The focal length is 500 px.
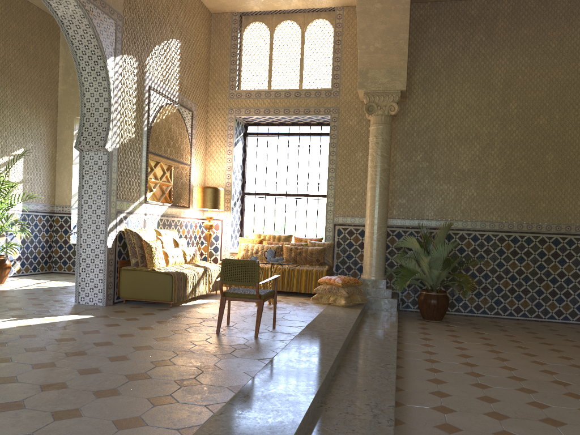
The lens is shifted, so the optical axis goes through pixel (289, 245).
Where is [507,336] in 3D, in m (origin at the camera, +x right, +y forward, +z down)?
(4.69, 10.84, 1.96)

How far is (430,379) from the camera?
726 cm

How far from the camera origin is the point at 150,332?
7.85 m

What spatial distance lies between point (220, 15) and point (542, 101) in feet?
30.3

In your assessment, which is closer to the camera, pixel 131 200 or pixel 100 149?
pixel 100 149

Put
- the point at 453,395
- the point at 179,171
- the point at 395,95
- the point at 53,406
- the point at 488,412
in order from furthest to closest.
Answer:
the point at 179,171
the point at 395,95
the point at 453,395
the point at 488,412
the point at 53,406

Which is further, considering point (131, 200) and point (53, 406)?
point (131, 200)

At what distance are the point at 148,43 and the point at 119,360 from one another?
26.0ft

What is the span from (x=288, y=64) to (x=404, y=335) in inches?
338

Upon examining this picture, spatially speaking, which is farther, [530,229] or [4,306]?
[530,229]

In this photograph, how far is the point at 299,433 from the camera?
4.40 m

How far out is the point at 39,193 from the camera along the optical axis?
15.3 m

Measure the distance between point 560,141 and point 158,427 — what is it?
12.5m

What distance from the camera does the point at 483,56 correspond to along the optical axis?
13160 millimetres

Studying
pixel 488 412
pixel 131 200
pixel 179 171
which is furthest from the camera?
pixel 179 171

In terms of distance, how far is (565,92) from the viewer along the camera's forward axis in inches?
502

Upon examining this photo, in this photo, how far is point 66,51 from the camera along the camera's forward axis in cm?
1583

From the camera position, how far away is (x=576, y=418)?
19.5ft

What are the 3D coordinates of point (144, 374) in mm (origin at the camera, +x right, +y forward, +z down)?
(-1649, 5671, 1454)

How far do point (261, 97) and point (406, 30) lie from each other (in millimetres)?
4492

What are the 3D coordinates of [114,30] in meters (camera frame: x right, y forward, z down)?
(-3.49, 9.96, -4.28)

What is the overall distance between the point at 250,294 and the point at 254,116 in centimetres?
790

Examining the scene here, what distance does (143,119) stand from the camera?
1124cm
